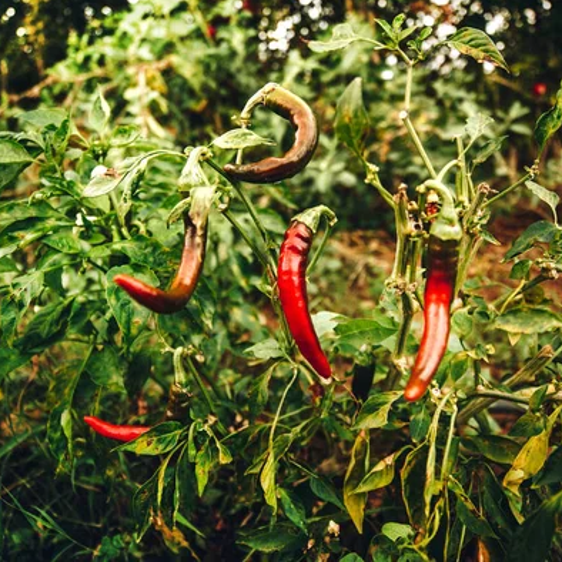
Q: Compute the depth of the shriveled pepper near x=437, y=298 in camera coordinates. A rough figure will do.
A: Roughly 41cm.
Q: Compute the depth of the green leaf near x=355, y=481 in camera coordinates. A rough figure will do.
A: Roughly 47cm.
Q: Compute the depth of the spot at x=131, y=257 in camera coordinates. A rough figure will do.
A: Roughly 46cm.
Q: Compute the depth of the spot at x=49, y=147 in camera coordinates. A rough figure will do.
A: Roughly 49cm.
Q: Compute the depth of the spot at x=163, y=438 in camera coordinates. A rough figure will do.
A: Roughly 47cm.
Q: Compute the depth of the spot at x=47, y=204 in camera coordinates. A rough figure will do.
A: Roughly 50cm.
